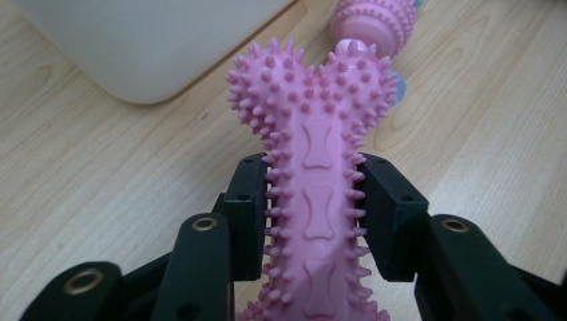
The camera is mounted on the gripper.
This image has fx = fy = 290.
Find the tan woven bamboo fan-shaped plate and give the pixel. I can't answer that: there isn't a tan woven bamboo fan-shaped plate in the photo.
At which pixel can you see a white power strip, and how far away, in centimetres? I can't tell, because I don't see any white power strip.
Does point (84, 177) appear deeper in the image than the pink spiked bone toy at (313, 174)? Yes.
